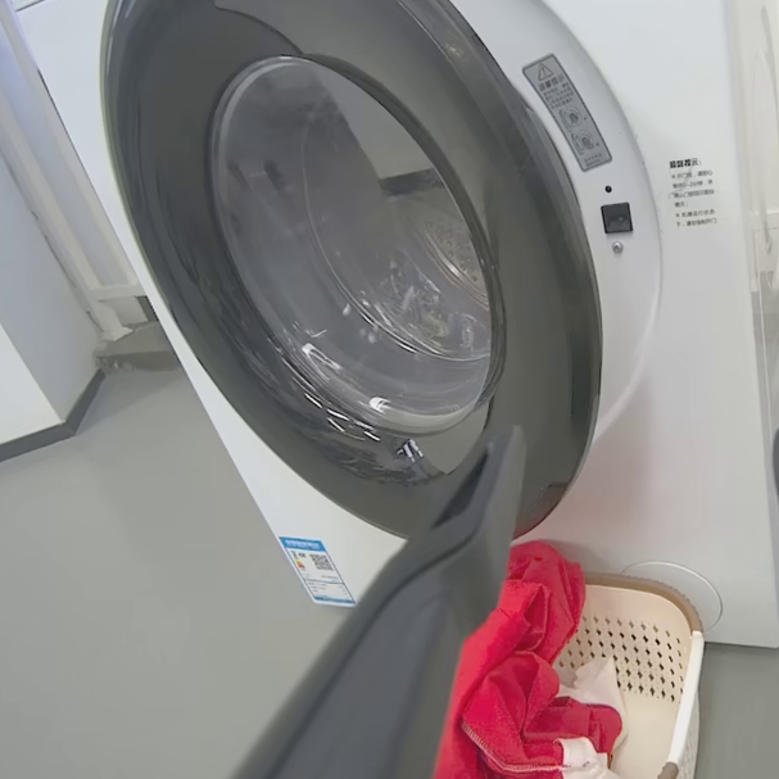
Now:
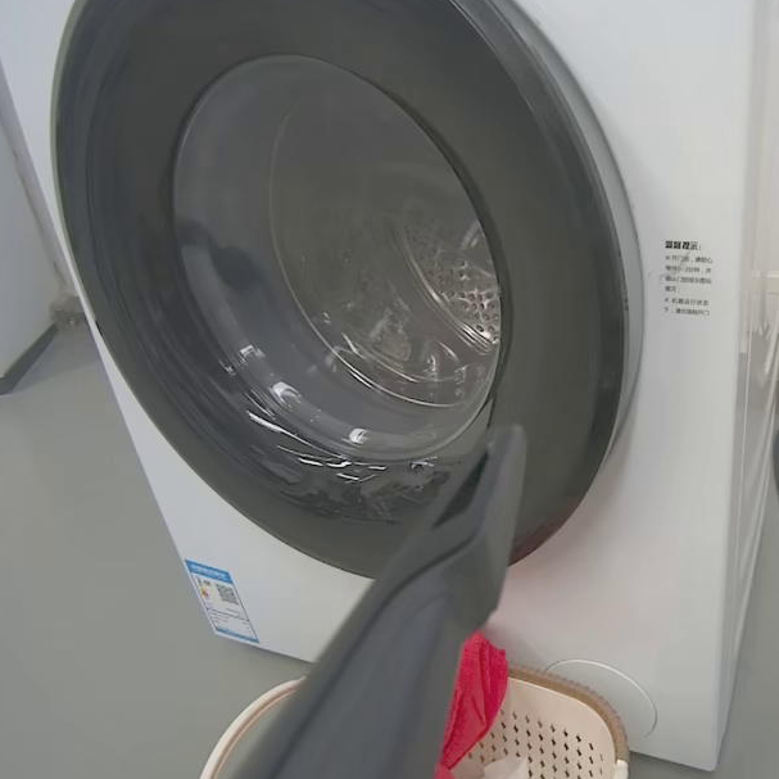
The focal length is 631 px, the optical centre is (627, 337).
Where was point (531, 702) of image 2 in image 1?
[611, 603]
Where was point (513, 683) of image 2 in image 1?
[592, 589]
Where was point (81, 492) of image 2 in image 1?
[162, 510]
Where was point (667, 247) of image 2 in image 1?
[672, 167]
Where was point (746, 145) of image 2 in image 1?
[725, 66]
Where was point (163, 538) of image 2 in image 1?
[246, 537]
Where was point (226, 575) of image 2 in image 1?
[318, 544]
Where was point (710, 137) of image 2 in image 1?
[693, 64]
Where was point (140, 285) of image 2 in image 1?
[203, 290]
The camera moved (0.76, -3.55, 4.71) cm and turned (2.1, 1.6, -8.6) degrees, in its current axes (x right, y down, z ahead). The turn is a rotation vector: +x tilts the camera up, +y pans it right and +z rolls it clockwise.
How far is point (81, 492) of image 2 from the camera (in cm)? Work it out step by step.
Same point in image 1: (162, 510)
Lens distortion: too large to triangulate
Depth ≈ 93.5 cm
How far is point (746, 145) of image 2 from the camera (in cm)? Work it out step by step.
Same point in image 1: (725, 66)
Lens distortion: small
Without the rotation = (725, 66) rotated by (-2.1, -1.6, 8.6) degrees = (743, 110)
Shift in y = 110 - 145 = -35 px
Pixels from centre = 110 - 337 = -227 px
Depth = (focal length * move down - pixels from centre * move ahead) / shift = (631 * (-3.55) - (-227) * 4.71) / (-35) = (-2240.05 - (-1069.17)) / (-35) = -1170.88 / (-35) = 33.5 cm
